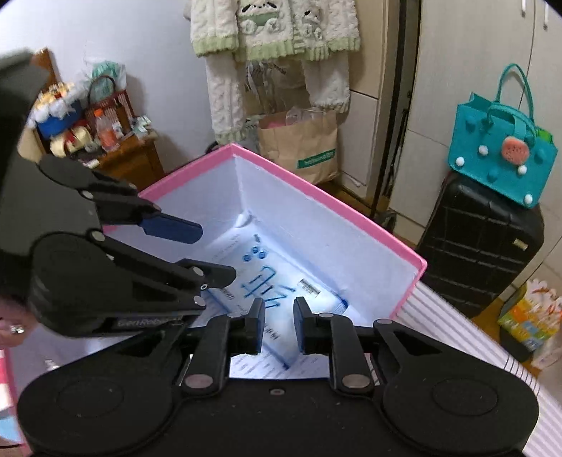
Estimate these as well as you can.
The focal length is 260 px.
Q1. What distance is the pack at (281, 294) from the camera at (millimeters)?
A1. Its depth is about 245mm.

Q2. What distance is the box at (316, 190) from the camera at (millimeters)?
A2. Its depth is about 197mm.

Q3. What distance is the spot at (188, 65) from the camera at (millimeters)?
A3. Its depth is about 1107mm.

